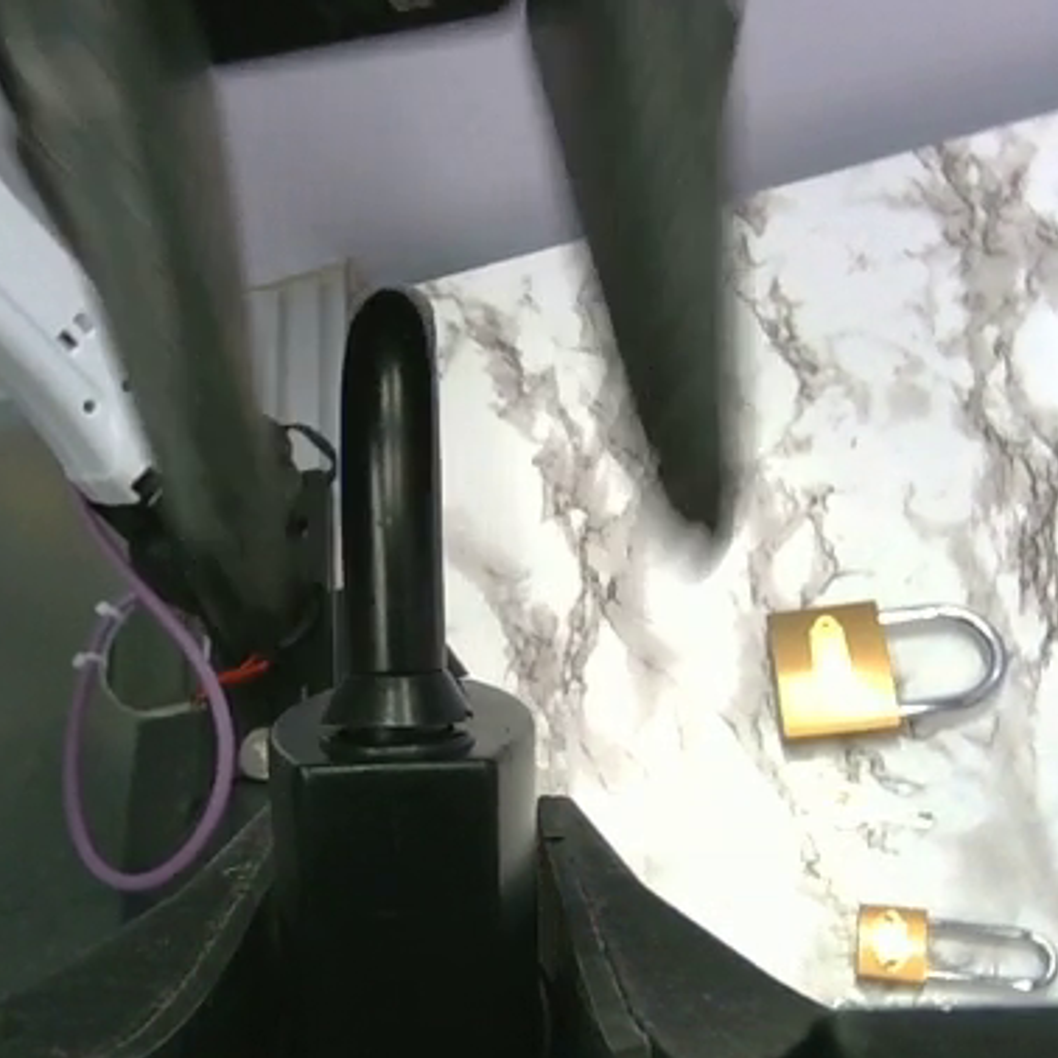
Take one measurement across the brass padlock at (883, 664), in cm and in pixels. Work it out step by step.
Real size ≈ 10.1 cm
Opposite edges: (776, 679), (1004, 648)
Size in pixels = √((1004 - 776)² + (679 - 648)²) = 230 px
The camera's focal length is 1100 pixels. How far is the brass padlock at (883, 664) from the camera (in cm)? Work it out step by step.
Depth = focal length × real size / size in pixels = 1100 × 10.1 / 230 = 48.3 cm
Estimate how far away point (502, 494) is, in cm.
62.0
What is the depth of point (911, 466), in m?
0.557
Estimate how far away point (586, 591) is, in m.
0.571
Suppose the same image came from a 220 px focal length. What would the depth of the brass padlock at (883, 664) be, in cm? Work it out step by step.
Depth = focal length × real size / size in pixels = 220 × 10.1 / 230 = 9.7 cm
